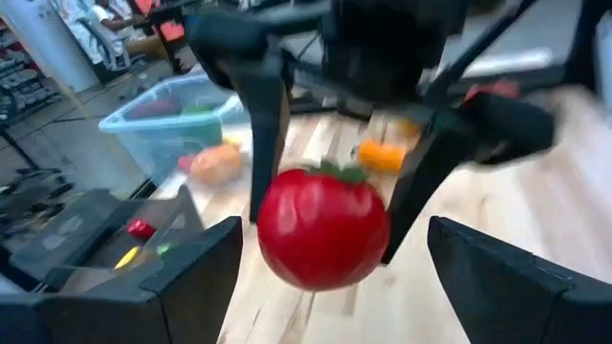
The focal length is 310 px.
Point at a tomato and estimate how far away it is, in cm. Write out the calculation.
Location: (323, 232)
Edges: (257, 220), (386, 245)
Span in pixels = sqrt((386 - 257)^2 + (245 - 220)^2) = 131 px
Actual span ≈ 6.0 cm
Depth = focal length * actual span / span in pixels = 310 * 6.0 / 131 = 14.2 cm
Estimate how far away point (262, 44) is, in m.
0.151
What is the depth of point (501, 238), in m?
0.324
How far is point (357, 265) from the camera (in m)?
0.137
